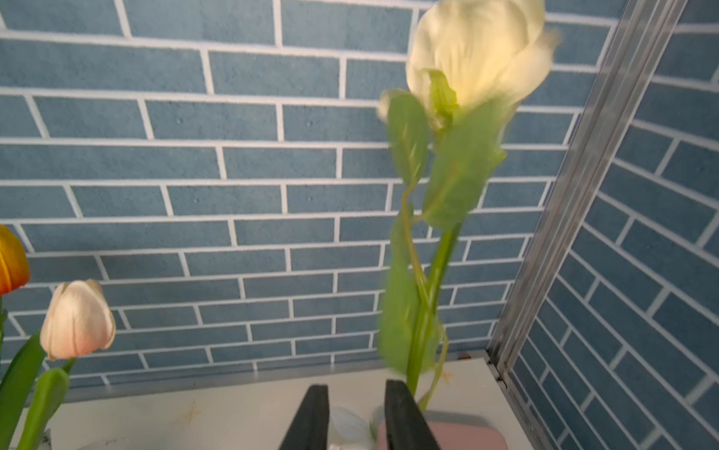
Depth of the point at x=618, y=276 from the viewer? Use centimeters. 36.9 centimeters
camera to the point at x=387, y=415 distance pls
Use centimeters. 8.8 centimeters
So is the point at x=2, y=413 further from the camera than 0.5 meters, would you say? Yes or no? No
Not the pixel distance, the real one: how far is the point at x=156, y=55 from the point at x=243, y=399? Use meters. 0.427 meters
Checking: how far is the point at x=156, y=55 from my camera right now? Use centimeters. 26.4 centimeters
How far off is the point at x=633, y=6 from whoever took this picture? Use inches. 12.2 inches
